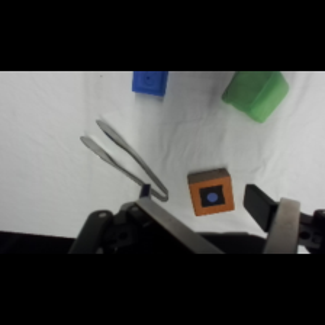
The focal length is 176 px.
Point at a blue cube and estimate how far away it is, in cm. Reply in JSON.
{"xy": [150, 81], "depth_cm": 29.2}
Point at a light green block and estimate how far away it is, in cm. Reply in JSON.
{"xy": [255, 93], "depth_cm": 30.2}
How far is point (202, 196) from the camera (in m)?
0.385
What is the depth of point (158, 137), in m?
0.375
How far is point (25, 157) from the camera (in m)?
0.402
